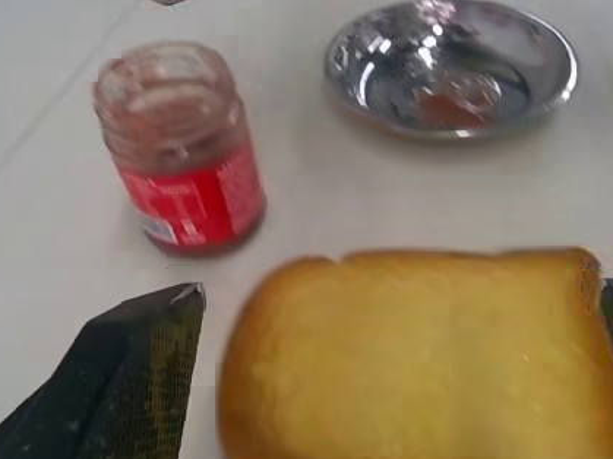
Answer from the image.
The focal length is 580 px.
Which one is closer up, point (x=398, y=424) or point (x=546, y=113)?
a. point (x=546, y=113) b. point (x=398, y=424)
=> b. point (x=398, y=424)
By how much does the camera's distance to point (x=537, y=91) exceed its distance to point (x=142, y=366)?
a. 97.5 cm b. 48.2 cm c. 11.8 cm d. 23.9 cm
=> d. 23.9 cm
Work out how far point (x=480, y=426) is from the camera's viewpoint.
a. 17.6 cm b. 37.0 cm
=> a. 17.6 cm
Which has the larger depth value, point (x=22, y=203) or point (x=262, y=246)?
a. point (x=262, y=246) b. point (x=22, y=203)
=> b. point (x=22, y=203)
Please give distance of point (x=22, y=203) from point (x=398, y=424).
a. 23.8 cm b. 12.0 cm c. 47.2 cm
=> a. 23.8 cm
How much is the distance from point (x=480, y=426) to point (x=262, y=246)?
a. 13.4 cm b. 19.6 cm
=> a. 13.4 cm
